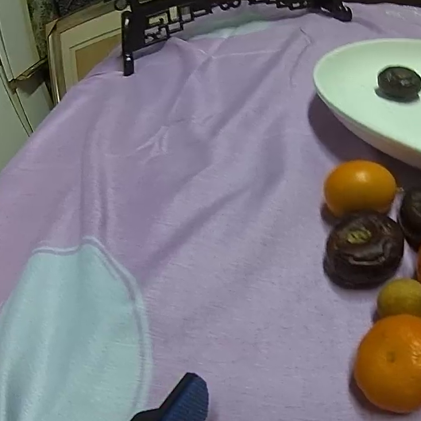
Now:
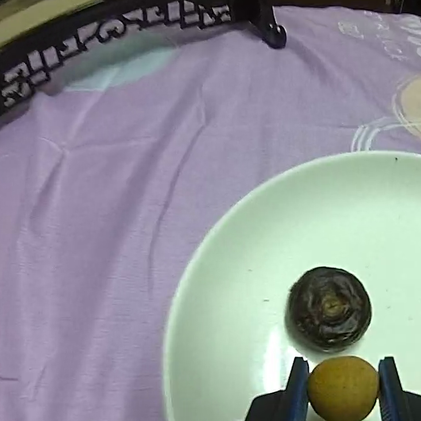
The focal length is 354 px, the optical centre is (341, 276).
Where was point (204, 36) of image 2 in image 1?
[292, 15]
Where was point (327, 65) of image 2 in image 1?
[382, 28]
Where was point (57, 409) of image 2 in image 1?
[222, 125]
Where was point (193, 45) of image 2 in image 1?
[284, 20]
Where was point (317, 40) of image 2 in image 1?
[373, 18]
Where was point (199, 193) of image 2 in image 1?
[314, 63]
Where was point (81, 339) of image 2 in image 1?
[244, 102]
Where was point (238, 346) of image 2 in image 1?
[348, 94]
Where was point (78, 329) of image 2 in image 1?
[242, 100]
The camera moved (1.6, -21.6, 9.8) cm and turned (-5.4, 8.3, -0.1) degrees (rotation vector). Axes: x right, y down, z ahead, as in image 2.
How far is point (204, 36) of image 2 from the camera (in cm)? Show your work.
Match in image 1: (292, 15)
Lens distortion: too large to triangulate
Estimated depth ≈ 34.9 cm
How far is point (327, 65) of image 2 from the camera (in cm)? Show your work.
Match in image 1: (382, 28)
Lens distortion: too large to triangulate
Estimated depth ≈ 33.5 cm
